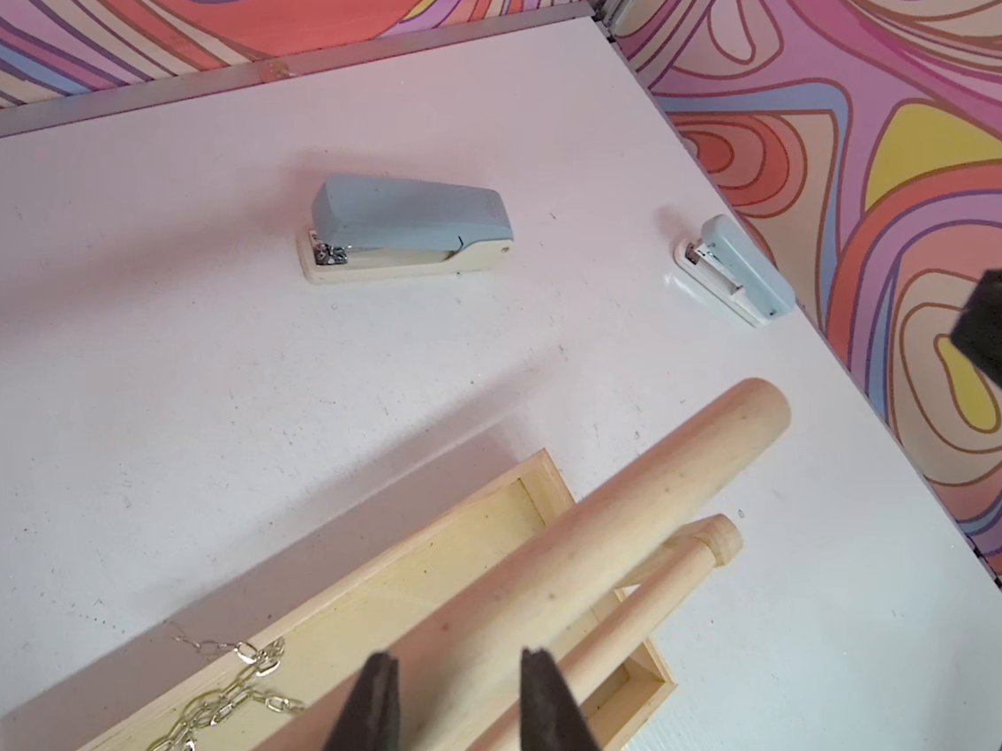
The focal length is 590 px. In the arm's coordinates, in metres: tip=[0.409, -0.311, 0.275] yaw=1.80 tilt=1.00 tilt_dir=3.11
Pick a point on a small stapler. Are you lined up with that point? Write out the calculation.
Small stapler: pixel (391, 229)
Where the gripper would land if lowered vertically: (430, 685)
Gap right in the image ≈ 0.034 m, after correcting for the viewing angle (in raw pixels, the point is left of the landing spot)
Gap up in the image ≈ 0.239 m
Image right, in the arm's axes = (cos(yaw), sin(yaw)) = (cos(1.80), sin(1.80)) = (-0.227, 0.974)
Image up, in the arm's axes = (-sin(yaw), cos(yaw)) = (-0.974, -0.227)
Move = gap right × image right + gap up × image up = 0.034 × (-0.227, 0.974) + 0.239 × (-0.974, -0.227) = (-0.241, -0.021) m
Goal = tip + move = (0.409, -0.311) + (-0.241, -0.021) = (0.168, -0.332) m
Distance to move = √((-0.241)² + (-0.021)²) = 0.242 m
Lined up (within 0.02 m)? 0.242 ≥ 0.02, so no
